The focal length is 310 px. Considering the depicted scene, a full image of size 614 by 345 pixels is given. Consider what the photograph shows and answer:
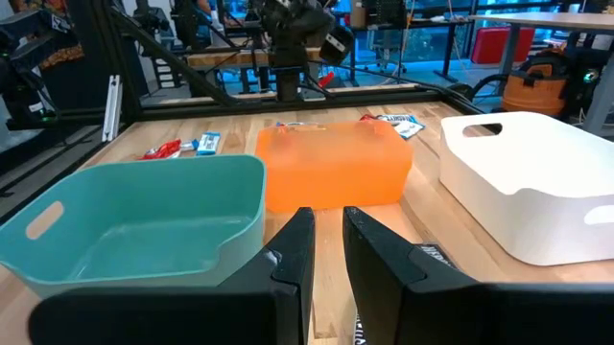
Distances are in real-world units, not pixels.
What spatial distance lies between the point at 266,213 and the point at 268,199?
0.88 inches

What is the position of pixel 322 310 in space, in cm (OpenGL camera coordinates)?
(1.4, -11.4, -25.3)

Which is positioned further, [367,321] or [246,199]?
[246,199]

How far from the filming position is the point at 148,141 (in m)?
0.606

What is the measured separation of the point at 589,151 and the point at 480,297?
415mm

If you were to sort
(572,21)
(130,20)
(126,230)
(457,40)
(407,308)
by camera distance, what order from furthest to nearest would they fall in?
(457,40) > (572,21) > (130,20) > (126,230) > (407,308)

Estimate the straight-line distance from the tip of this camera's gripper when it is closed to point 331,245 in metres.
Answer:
0.218

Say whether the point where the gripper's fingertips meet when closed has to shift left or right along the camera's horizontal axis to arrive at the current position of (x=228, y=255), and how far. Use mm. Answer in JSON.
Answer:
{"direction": "left", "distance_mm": 66}

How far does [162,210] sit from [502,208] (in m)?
0.353

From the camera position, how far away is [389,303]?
0.223ft

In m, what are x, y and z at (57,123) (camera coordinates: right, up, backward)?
(-0.573, 0.108, -0.710)

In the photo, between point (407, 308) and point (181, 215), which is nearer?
point (407, 308)

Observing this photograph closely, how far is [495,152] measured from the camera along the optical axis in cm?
42.8

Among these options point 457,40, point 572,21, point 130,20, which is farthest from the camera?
point 457,40

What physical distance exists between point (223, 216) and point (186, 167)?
6.8 cm

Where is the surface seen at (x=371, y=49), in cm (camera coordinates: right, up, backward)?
(91.7, 168.3, -432.9)

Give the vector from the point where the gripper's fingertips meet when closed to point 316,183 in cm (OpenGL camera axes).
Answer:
(0.1, 0.3, -24.5)

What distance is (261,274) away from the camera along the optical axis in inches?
2.40

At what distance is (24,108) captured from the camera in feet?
2.260

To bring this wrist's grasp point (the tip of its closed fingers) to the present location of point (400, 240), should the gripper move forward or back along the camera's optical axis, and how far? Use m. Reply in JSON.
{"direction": "back", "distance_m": 0.030}

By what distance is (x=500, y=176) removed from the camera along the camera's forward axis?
1.362 feet

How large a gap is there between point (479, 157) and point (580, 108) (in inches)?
119.79

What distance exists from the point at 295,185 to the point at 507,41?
3631mm

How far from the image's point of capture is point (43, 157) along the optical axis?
2.798m

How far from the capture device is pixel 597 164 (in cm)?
32.9

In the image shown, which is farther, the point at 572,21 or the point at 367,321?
the point at 572,21

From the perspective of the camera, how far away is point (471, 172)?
1.095 feet
